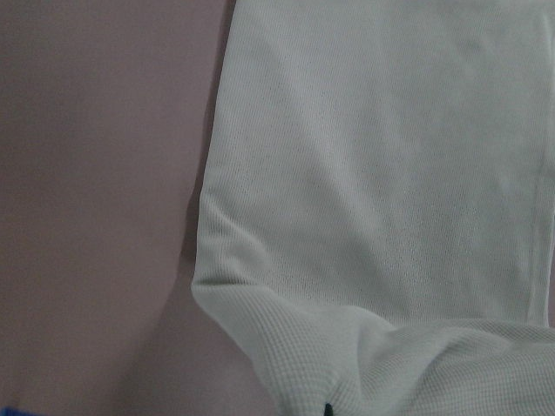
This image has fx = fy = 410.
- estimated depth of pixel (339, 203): 32 cm
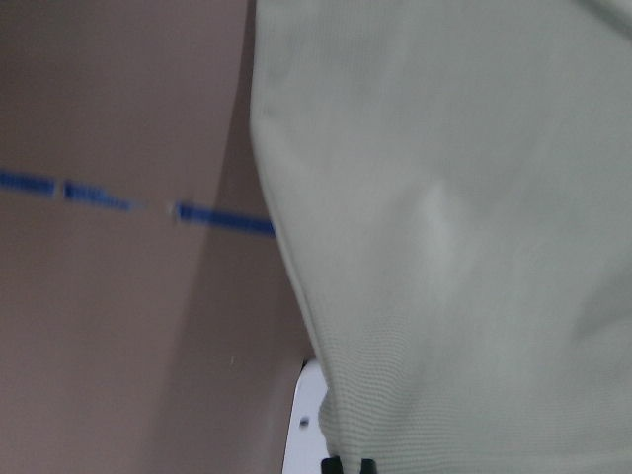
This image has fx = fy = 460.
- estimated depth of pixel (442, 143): 32 cm
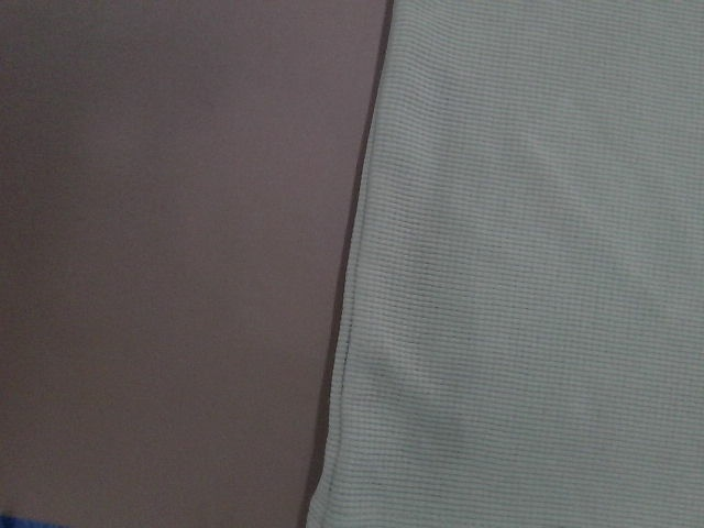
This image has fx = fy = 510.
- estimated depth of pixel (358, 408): 18 cm
